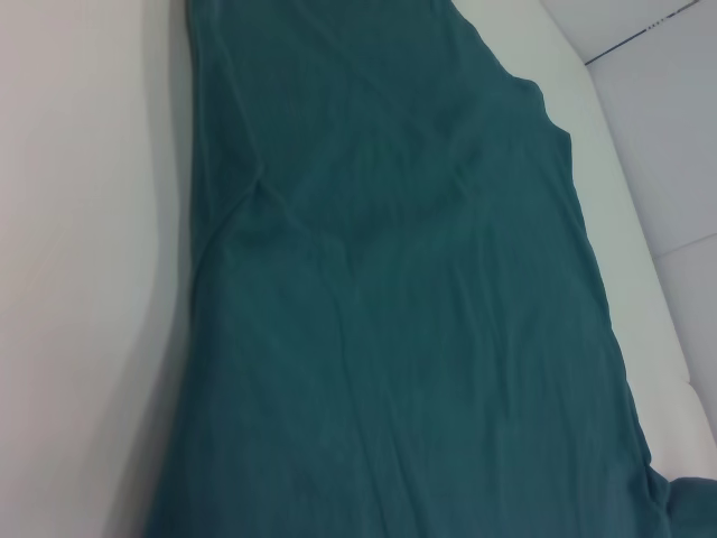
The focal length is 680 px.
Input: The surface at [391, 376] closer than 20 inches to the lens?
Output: yes
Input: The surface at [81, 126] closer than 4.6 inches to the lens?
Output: no
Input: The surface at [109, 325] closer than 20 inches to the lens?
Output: yes
